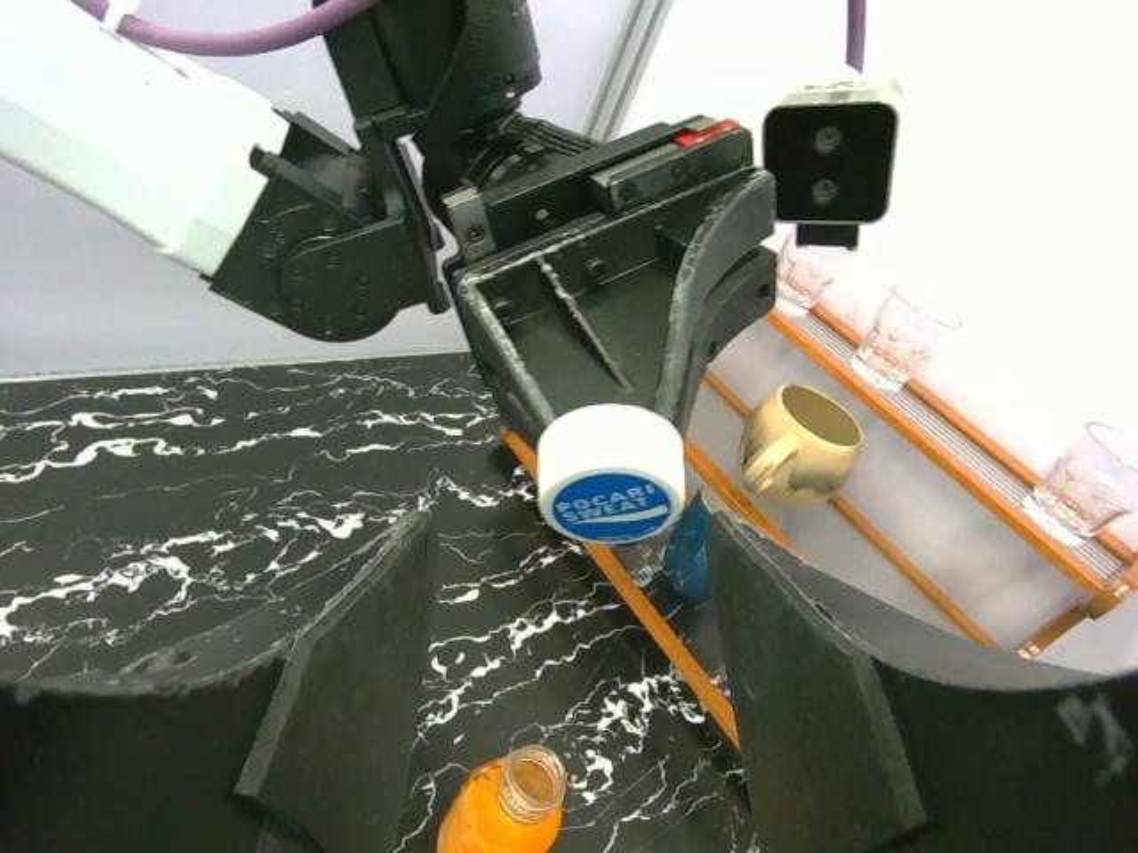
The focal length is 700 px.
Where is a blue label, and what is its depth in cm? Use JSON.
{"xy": [601, 507], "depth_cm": 14.2}
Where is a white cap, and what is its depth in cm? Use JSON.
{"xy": [610, 457], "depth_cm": 13.2}
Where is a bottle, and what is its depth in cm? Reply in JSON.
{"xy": [507, 807], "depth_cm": 39.9}
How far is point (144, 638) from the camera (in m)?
0.490
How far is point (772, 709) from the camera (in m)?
0.098
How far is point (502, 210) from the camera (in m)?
0.196
